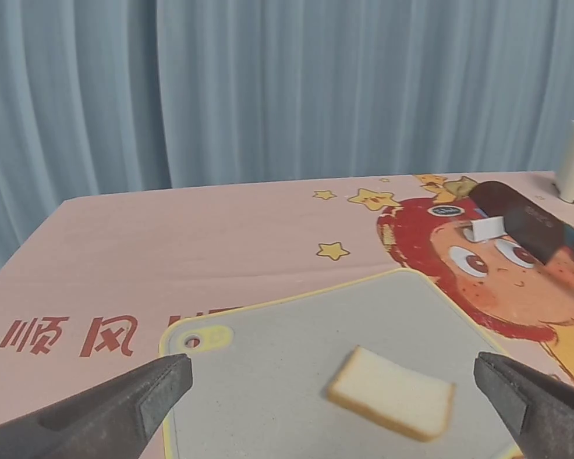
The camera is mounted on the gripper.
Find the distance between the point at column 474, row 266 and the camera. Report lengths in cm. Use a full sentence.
The picture puts the point at column 474, row 266 at a depth of 31.2 cm.

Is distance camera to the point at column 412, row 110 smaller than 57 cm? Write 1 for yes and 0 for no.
0

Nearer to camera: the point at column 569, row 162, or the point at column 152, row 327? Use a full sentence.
Looking at the point at column 569, row 162 and the point at column 152, row 327, what sits nearer the lens is the point at column 152, row 327.

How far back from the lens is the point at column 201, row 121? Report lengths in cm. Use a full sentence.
From the lens, the point at column 201, row 121 is about 93.6 cm away.

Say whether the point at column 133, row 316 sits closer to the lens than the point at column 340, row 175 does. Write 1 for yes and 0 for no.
1

